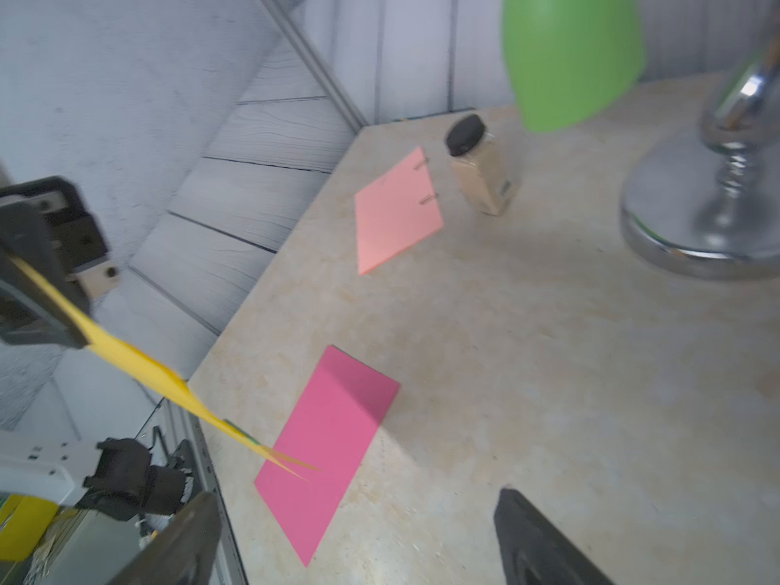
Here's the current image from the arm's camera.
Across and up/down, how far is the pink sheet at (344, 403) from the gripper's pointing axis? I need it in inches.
left 0.9 in / down 7.7 in

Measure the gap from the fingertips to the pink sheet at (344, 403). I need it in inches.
12.8 in

